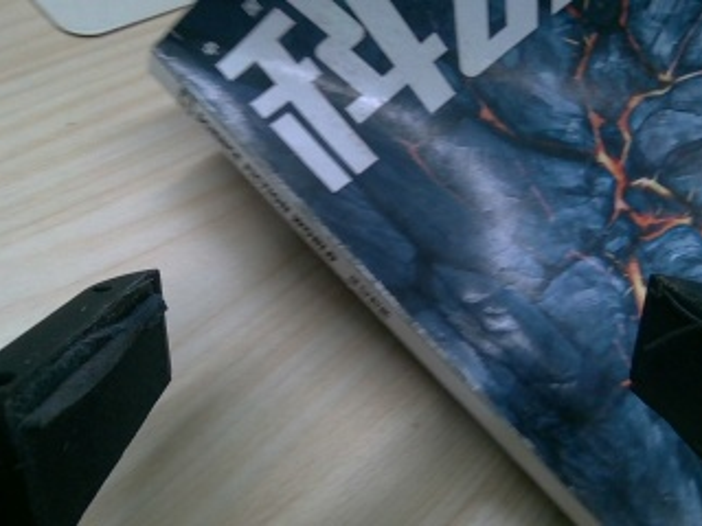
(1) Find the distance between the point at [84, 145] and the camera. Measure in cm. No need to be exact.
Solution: about 13 cm
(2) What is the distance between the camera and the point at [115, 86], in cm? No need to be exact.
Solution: about 14 cm
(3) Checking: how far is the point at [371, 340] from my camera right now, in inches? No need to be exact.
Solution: about 5 in
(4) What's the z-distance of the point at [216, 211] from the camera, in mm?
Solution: about 130 mm
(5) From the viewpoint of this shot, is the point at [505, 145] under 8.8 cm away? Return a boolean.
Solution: false
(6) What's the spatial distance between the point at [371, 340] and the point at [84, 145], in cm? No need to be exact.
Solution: about 10 cm
